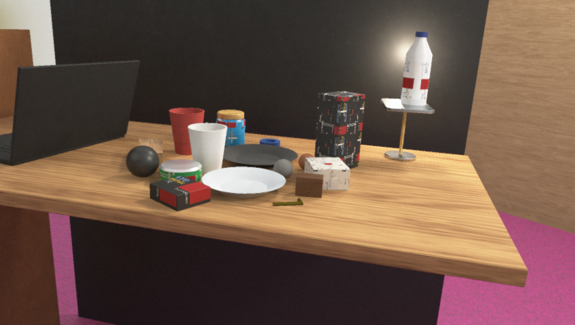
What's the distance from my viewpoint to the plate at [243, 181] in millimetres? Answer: 951
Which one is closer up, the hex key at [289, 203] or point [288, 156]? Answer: hex key at [289, 203]
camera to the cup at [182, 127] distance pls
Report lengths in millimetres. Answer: 1110
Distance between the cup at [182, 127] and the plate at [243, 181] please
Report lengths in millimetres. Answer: 260
